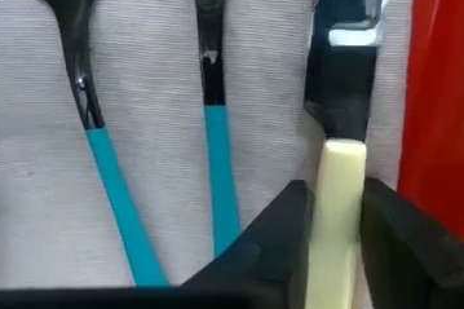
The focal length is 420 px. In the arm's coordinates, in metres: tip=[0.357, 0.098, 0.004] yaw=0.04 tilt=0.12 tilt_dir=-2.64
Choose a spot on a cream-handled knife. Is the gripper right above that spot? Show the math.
Cream-handled knife: pixel (337, 160)
Where the gripper would land: (330, 195)
Error right in the image ≈ 0.002 m
Error up in the image ≈ 0.014 m
Image right, in the arm's axes = (cos(yaw), sin(yaw)) = (cos(0.04), sin(0.04)) = (0.999, 0.040)
Image up, in the arm's axes = (-sin(yaw), cos(yaw)) = (-0.040, 0.999)
Move = error right * image right + error up * image up = 0.002 * (0.999, 0.040) + 0.014 * (-0.040, 0.999) = (0.001, 0.014) m
New position = tip + move = (0.357, 0.098) + (0.001, 0.014) = (0.358, 0.112) m
Distance to move = sqrt(0.001^2 + 0.014^2) = 0.014 m
Lined up (within 0.02 m)? 0.014 < 0.02, so yes
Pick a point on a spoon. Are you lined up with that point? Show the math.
Spoon: pixel (76, 13)
Where the gripper would land: (330, 195)
Error right in the image ≈ -0.060 m
Error up in the image ≈ 0.045 m
Image right, in the arm's axes = (cos(yaw), sin(yaw)) = (cos(0.04), sin(0.04)) = (0.999, 0.040)
Image up, in the arm's axes = (-sin(yaw), cos(yaw)) = (-0.040, 0.999)
Move = error right * image right + error up * image up = -0.060 * (0.999, 0.040) + 0.045 * (-0.040, 0.999) = (-0.062, 0.043) m
New position = tip + move = (0.357, 0.098) + (-0.062, 0.043) = (0.295, 0.141) m
Distance to move = sqrt((-0.062)^2 + 0.043^2) = 0.075 m
Lined up (within 0.02 m)? 0.075 >= 0.02, so no
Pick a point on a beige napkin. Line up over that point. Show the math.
Beige napkin: pixel (23, 111)
Where the gripper would land: (330, 195)
Error right in the image ≈ -0.077 m
Error up in the image ≈ 0.022 m
Image right, in the arm's axes = (cos(yaw), sin(yaw)) = (cos(0.04), sin(0.04)) = (0.999, 0.040)
Image up, in the arm's axes = (-sin(yaw), cos(yaw)) = (-0.040, 0.999)
Move = error right * image right + error up * image up = -0.077 * (0.999, 0.040) + 0.022 * (-0.040, 0.999) = (-0.078, 0.019) m
New position = tip + move = (0.357, 0.098) + (-0.078, 0.019) = (0.279, 0.117) m
Distance to move = sqrt((-0.078)^2 + 0.019^2) = 0.080 m
Lined up to begin with (within 0.02 m)? 0.080 >= 0.02, so no
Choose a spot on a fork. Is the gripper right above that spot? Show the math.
Fork: pixel (203, 7)
Where the gripper would land: (330, 195)
Error right in the image ≈ -0.031 m
Error up in the image ≈ 0.047 m
Image right, in the arm's axes = (cos(yaw), sin(yaw)) = (cos(0.04), sin(0.04)) = (0.999, 0.040)
Image up, in the arm's axes = (-sin(yaw), cos(yaw)) = (-0.040, 0.999)
Move = error right * image right + error up * image up = -0.031 * (0.999, 0.040) + 0.047 * (-0.040, 0.999) = (-0.033, 0.046) m
New position = tip + move = (0.357, 0.098) + (-0.033, 0.046) = (0.324, 0.144) m
Distance to move = sqrt((-0.033)^2 + 0.046^2) = 0.057 m
Lined up (within 0.02 m)? 0.057 >= 0.02, so no
